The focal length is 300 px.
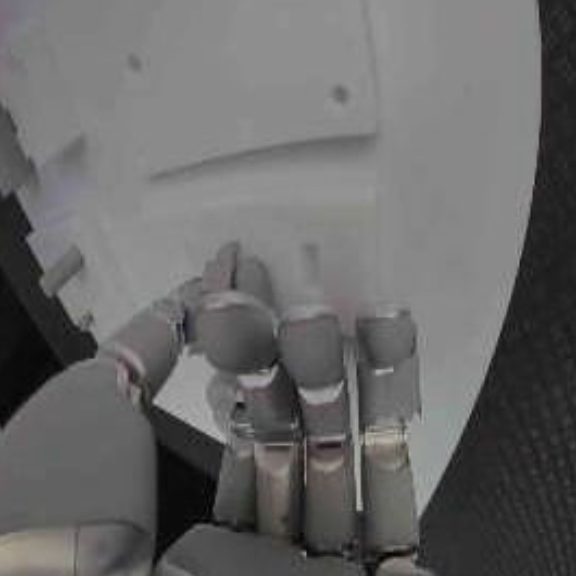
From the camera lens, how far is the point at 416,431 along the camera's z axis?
5.80 inches

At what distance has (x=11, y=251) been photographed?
0.334 meters

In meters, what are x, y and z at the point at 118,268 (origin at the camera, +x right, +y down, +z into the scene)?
(-0.123, -0.016, 0.197)

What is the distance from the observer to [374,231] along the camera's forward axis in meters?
0.106

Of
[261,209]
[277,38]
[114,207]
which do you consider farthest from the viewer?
[114,207]

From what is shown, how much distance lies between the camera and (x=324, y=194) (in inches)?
4.31

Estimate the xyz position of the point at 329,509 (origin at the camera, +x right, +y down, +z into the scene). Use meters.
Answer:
(0.015, 0.052, 0.080)

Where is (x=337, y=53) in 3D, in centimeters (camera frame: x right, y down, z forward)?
(1.7, -5.6, 8.2)

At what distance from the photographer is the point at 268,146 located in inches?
4.45

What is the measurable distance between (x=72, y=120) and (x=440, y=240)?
0.621 ft

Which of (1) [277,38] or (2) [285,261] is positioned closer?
(1) [277,38]

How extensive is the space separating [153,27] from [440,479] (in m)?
0.242

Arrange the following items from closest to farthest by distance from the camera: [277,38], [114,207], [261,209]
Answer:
[277,38] < [261,209] < [114,207]

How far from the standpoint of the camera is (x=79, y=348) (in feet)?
1.330

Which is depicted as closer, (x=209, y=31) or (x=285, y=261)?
(x=209, y=31)

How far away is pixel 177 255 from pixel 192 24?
3.84 inches

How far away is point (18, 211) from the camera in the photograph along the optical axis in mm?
246

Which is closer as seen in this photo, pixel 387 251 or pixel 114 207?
pixel 387 251

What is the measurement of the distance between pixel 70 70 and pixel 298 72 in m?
0.127

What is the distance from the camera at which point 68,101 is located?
13.2 cm

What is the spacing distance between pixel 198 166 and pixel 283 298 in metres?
0.062

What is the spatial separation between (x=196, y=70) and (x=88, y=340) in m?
0.372

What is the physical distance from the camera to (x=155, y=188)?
0.479 ft
